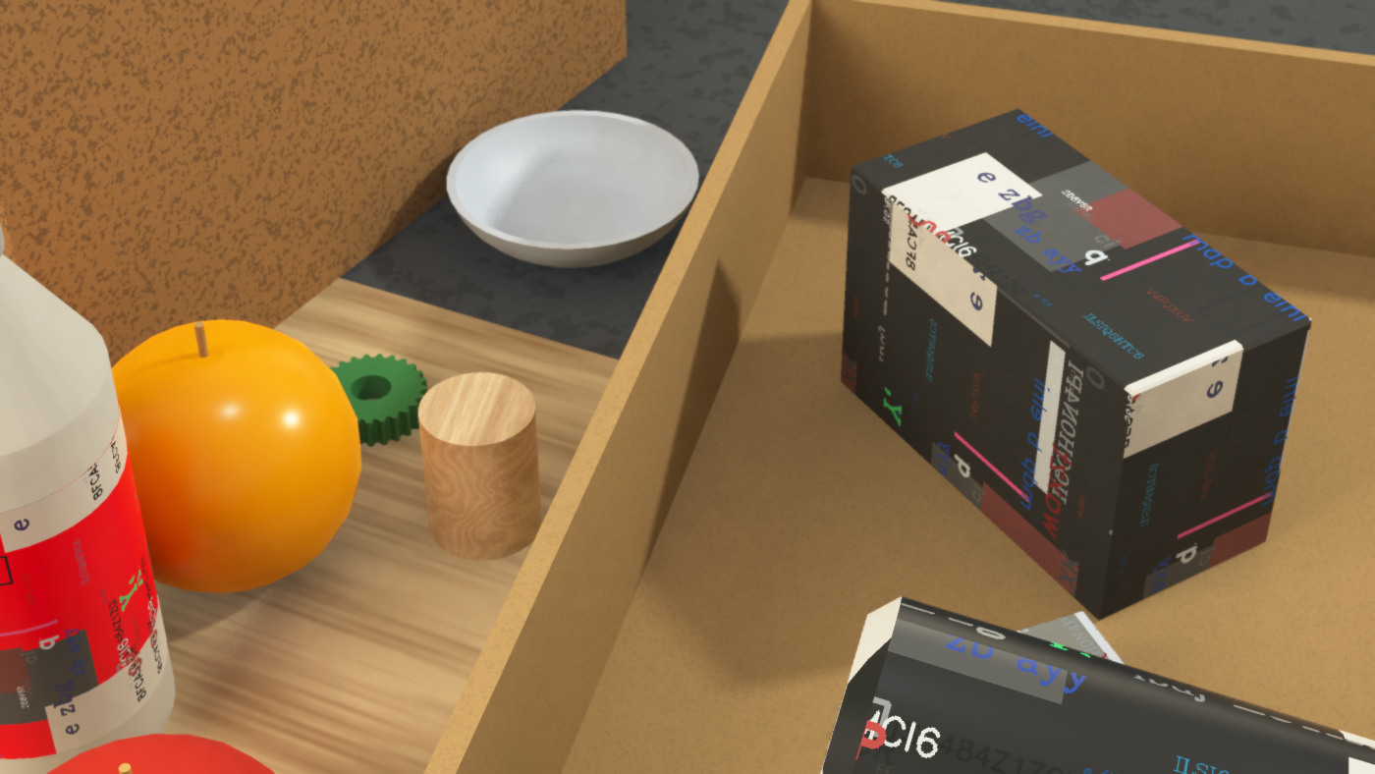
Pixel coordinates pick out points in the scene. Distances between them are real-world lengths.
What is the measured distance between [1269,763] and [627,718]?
7.46 inches

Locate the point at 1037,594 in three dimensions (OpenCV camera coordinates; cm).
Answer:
(9.8, 5.8, 63.7)

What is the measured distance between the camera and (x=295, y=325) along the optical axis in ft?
2.432

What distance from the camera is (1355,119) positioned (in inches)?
28.94

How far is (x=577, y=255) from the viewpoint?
74.2cm

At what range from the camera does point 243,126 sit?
692mm

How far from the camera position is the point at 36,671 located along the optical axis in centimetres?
55.7

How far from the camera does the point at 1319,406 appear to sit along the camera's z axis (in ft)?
2.303

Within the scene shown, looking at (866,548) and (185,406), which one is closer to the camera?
(185,406)

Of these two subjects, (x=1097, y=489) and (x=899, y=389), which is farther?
(x=899, y=389)

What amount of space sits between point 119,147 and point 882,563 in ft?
0.811

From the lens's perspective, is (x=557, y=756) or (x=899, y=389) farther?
(x=899, y=389)

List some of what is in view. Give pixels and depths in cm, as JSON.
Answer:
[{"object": "box", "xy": [1069, 358], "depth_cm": 59.7}, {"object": "cylinder", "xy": [480, 466], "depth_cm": 63.1}]

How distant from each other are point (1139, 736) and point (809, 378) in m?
0.262

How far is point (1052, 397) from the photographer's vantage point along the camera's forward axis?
2.002ft

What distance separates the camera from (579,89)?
85.5 centimetres

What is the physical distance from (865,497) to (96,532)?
0.230 meters

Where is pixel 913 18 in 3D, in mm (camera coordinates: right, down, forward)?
(75, -122, 754)
